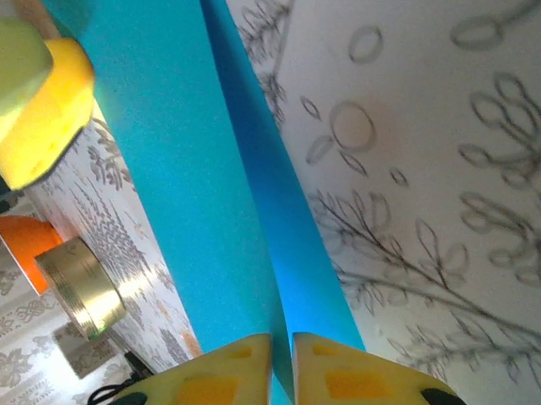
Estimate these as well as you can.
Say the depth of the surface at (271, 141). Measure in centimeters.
7.9cm
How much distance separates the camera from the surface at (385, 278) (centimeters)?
7.5cm
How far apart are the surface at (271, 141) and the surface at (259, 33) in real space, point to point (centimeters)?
2.1cm
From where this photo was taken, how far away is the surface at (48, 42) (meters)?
0.131m
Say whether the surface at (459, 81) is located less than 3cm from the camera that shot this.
no
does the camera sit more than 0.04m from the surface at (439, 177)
yes
